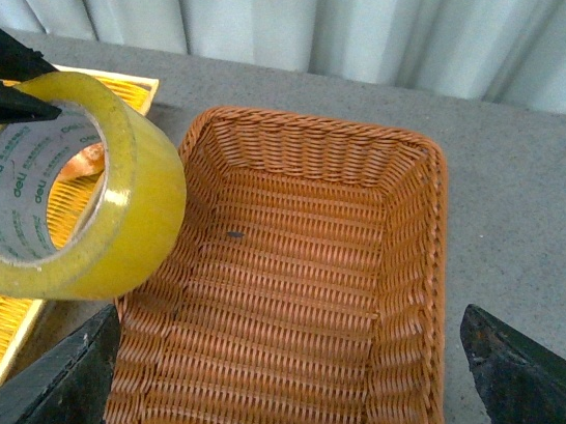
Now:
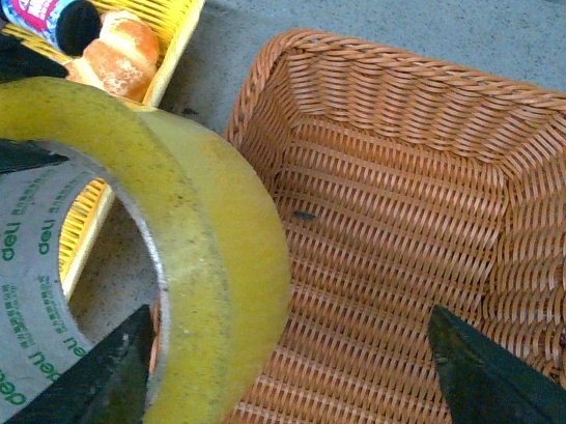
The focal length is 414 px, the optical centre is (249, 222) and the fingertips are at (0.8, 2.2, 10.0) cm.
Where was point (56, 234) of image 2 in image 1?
[46, 193]
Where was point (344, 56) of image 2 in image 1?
[252, 120]
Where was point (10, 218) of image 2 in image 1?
[21, 169]
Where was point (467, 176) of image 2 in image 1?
[354, 197]
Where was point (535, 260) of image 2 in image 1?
[405, 242]
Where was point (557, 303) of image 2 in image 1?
[418, 263]
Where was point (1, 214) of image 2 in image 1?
[17, 163]
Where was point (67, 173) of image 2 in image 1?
[57, 145]
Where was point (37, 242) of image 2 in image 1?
[35, 193]
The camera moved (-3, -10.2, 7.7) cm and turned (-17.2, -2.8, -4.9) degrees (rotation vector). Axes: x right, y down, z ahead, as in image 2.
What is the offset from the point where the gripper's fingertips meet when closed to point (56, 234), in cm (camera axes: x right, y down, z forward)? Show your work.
In image 1: (46, 193)
Lens distortion: small
Corrected for the turn = (46, 193) rotated by (17.2, 2.8, 4.9) degrees = (65, 46)
Parallax in y = 46 - 234 = -188 px
Pixels from centre = 46 - 222 = -176 px
Depth = (focal length * move down - pixels from centre * move ahead) / parallax = (414 * (-10.2) - (-176) * 7.7) / (-188) = (-4222.8 - (-1355.2)) / (-188) = -2867.6 / (-188) = 15.3 cm
Right of the camera = (x - centre x) * depth / focal length = (56 - 249) * 15.3 / 414 = -7.1 cm
Down from the camera = (y - centre y) * depth / focal length = (234 - 222) * 15.3 / 414 = 0.4 cm
Offset = (right, down, depth) - fingertips = (-7.1, 0.4, 15.3) - (0.8, 2.2, 10.0) = (-7.9, -1.8, 5.3) cm
Between the fingers? no
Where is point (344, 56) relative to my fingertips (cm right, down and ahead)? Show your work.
In image 1: (252, 120)
Lens distortion: small
Corrected for the turn = (252, 120) rotated by (17.2, 2.8, 4.9) degrees = (290, -26)
Parallax in y = -26 - 56 = -82 px
Pixels from centre = -26 - 222 = -248 px
Depth = (focal length * move down - pixels from centre * move ahead) / parallax = (414 * (-10.2) - (-248) * 7.7) / (-82) = (-4222.8 - (-1909.6)) / (-82) = -2313.2 / (-82) = 28.2 cm
Right of the camera = (x - centre x) * depth / focal length = (344 - 249) * 28.2 / 414 = 6.5 cm
Down from the camera = (y - centre y) * depth / focal length = (56 - 222) * 28.2 / 414 = -11.3 cm
Offset = (right, down, depth) - fingertips = (6.5, -11.3, 28.2) - (0.8, 2.2, 10.0) = (5.7, -13.5, 18.2) cm
Between the fingers? no
